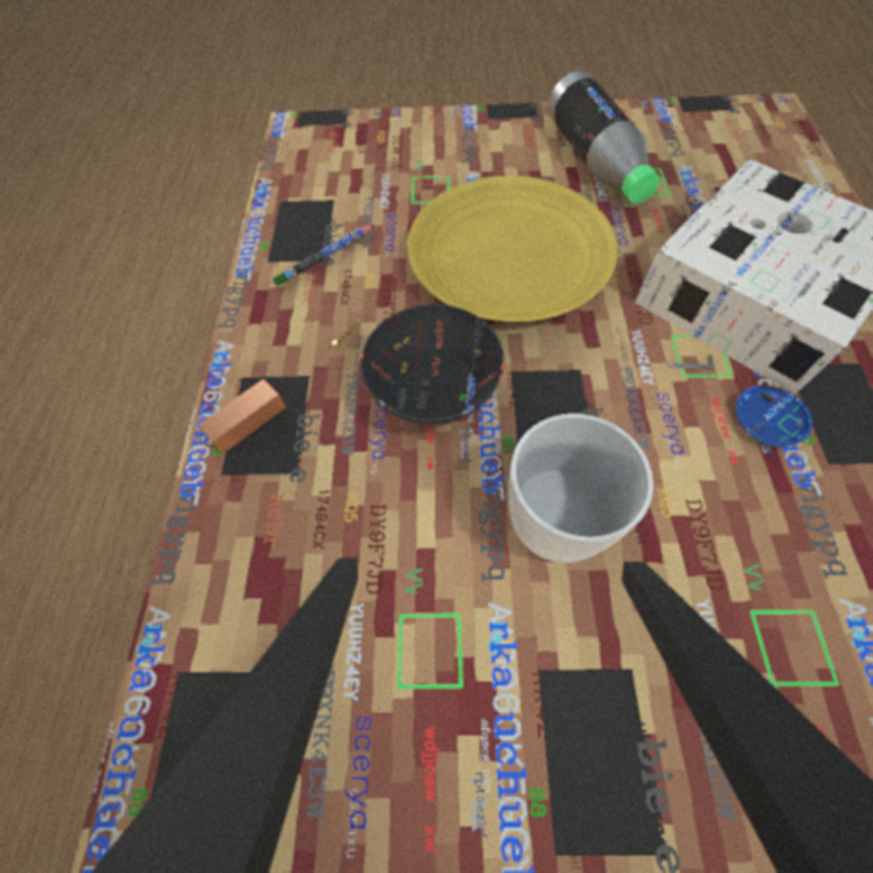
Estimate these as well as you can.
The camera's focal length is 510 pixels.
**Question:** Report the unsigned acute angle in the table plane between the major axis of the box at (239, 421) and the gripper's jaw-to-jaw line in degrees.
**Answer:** 44

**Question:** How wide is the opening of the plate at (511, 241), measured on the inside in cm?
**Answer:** 18

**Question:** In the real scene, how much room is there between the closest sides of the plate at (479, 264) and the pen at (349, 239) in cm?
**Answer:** 5

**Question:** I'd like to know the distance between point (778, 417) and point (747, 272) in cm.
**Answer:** 11

